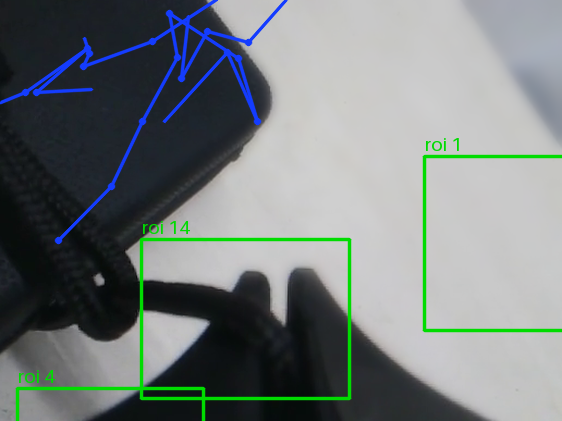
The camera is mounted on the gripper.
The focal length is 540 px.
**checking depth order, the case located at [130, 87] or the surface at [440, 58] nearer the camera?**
the case located at [130, 87]

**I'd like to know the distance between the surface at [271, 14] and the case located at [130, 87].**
approx. 6.1in

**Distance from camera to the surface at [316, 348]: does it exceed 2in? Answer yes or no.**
yes

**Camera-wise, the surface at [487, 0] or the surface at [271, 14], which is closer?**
the surface at [271, 14]

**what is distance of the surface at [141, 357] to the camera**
approx. 7.8in

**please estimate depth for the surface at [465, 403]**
approx. 11.1in

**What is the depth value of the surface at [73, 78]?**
approx. 5.8in

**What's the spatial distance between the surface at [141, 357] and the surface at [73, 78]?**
approx. 4.1in

